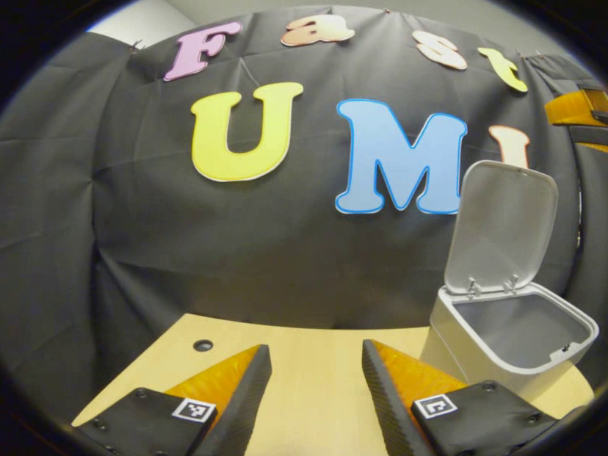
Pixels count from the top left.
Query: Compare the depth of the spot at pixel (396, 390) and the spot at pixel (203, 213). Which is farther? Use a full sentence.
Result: Between the spot at pixel (396, 390) and the spot at pixel (203, 213), the greater distance from the camera belongs to the spot at pixel (203, 213).
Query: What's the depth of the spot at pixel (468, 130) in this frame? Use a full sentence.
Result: Along the camera's viewing axis, the spot at pixel (468, 130) is 50.5 cm out.
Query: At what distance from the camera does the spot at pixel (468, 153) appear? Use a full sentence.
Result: From the look of it, the spot at pixel (468, 153) is 51.4 cm from the camera.
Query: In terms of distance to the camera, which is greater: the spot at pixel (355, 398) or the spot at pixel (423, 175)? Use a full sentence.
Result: Measured from the camera, the farther of the spot at pixel (355, 398) and the spot at pixel (423, 175) is the spot at pixel (423, 175).
